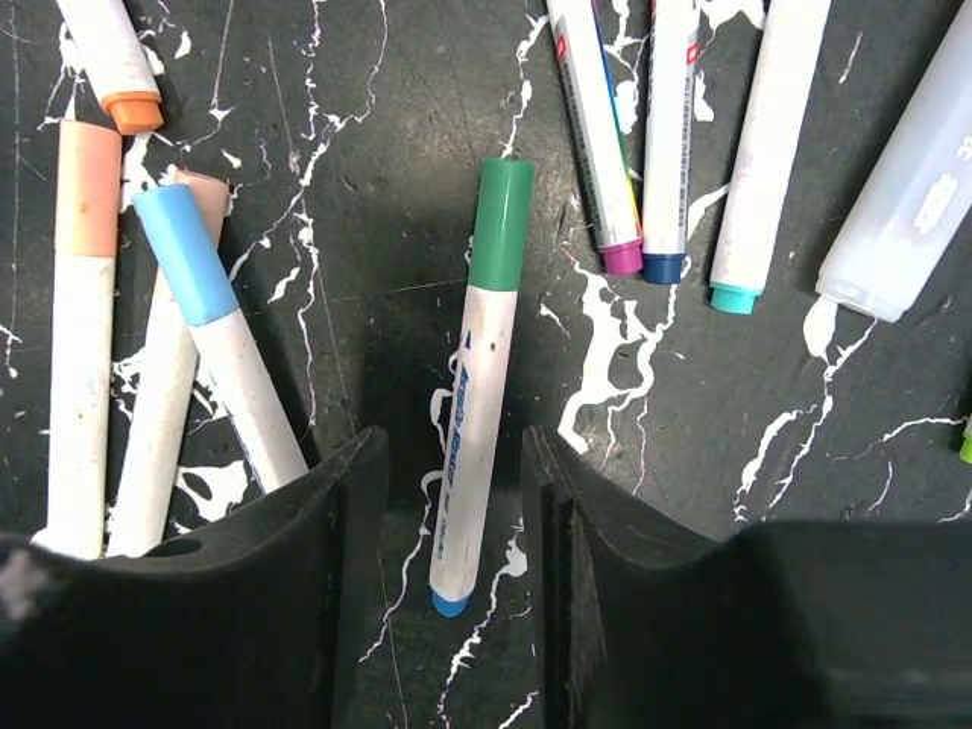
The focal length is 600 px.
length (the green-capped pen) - 12 cm
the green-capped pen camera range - 14 cm
